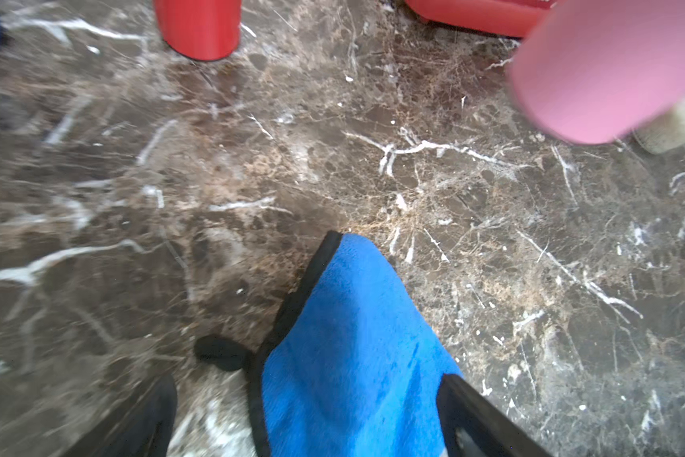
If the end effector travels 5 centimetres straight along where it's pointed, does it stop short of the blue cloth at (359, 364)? no
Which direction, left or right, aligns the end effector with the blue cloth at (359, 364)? right
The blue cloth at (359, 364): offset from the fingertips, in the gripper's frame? 2.8 centimetres right / 2.9 centimetres down / 3.4 centimetres forward
